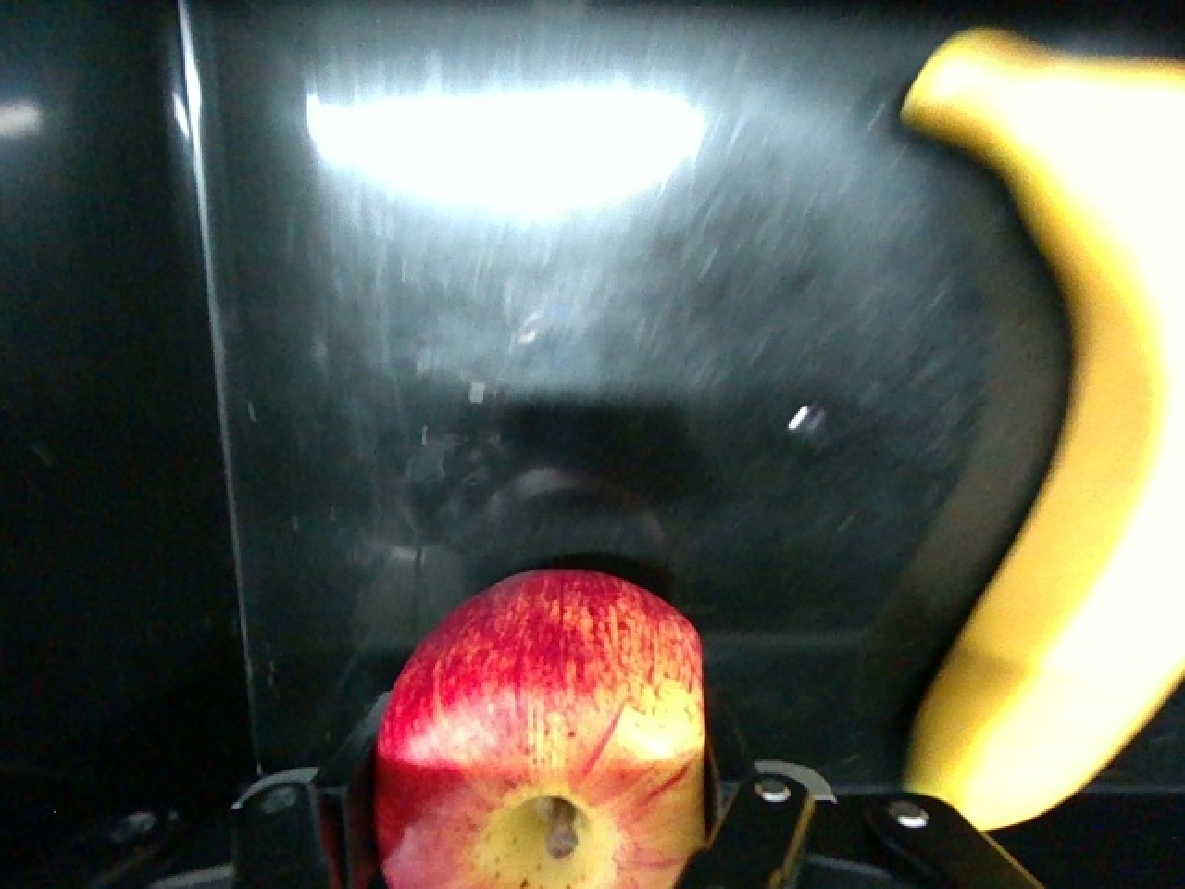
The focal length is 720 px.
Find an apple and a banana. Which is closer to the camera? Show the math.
Apple: pixel (547, 725), depth ≈ 11.8 cm
Banana: pixel (1065, 465), depth ≈ 18.2 cm
Compare the depths: 11.8 < 18.2
Answer: apple
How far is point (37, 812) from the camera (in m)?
0.130
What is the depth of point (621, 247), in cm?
17.4
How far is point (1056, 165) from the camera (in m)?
0.153
